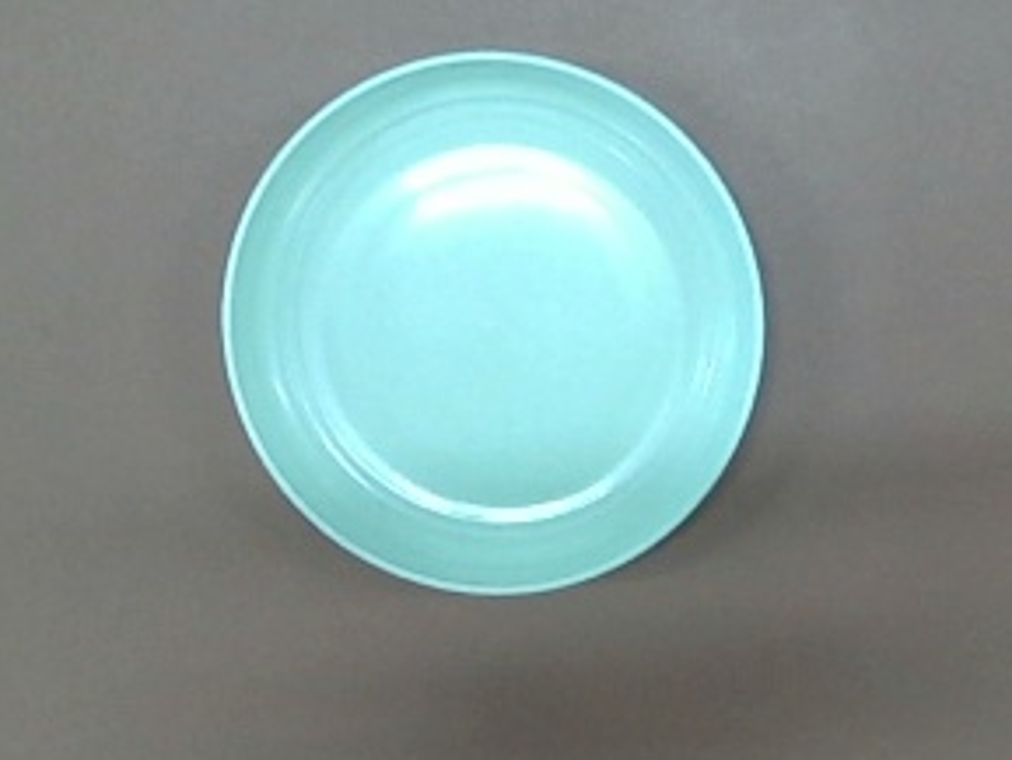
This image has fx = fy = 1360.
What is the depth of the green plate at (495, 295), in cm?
49.7
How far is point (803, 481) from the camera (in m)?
0.523
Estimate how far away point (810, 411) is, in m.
0.519
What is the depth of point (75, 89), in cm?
51.2
